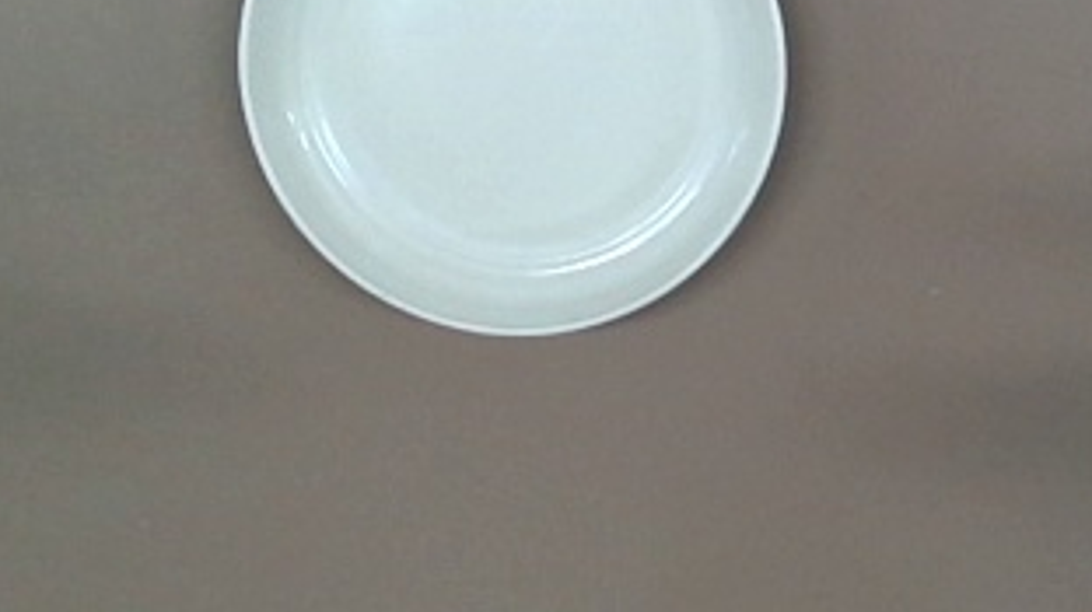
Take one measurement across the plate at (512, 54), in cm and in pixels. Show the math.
True size ~ 19.8 cm
Edges: (239, 64), (782, 64)
Size in the image = 782 - 239 = 543 px
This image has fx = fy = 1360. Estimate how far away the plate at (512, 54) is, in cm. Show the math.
Distance from the camera = focal length * true size / size in the image = 1360 * 19.8 / 543 = 49.6 cm
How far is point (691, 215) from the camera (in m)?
0.513
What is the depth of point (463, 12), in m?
0.508
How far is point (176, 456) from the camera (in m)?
0.552
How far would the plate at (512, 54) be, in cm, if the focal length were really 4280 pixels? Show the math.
Distance from the camera = focal length * true size / size in the image = 4280 * 19.8 / 543 = 156.1 cm
